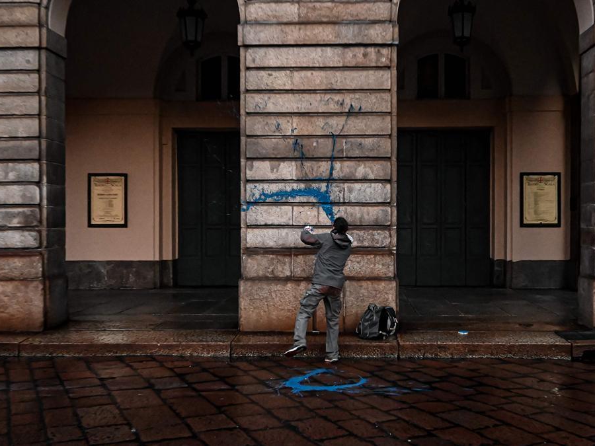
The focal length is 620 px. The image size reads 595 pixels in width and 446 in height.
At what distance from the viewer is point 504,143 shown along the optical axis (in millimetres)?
12295

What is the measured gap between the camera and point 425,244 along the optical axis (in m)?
12.6

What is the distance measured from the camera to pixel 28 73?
8.73m

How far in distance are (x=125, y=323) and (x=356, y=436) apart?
507 cm

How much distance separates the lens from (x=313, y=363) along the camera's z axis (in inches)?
287

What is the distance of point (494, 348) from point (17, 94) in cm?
721

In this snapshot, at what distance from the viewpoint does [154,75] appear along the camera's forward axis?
1239cm

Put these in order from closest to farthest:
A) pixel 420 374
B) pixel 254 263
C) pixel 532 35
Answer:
1. pixel 420 374
2. pixel 254 263
3. pixel 532 35

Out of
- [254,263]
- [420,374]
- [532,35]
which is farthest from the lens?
[532,35]

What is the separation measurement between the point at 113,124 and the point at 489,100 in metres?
7.56

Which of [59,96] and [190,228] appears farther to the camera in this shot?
[190,228]

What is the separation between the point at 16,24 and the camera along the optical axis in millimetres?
8722

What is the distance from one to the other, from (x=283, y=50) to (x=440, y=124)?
16.3 ft

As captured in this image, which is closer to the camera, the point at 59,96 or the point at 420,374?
the point at 420,374

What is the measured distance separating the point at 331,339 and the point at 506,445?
3.02 metres

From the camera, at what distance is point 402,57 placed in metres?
12.5

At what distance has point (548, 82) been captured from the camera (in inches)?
479

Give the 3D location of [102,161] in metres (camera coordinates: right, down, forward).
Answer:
(-3.90, -1.23, 12.51)

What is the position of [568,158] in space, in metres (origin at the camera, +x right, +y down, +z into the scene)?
(5.35, -1.27, 12.09)

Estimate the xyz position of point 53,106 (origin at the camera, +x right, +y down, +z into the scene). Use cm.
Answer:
(-347, -166, 893)

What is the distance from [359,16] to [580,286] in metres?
4.91

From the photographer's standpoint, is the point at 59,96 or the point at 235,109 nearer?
the point at 59,96

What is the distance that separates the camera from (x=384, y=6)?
8.43m
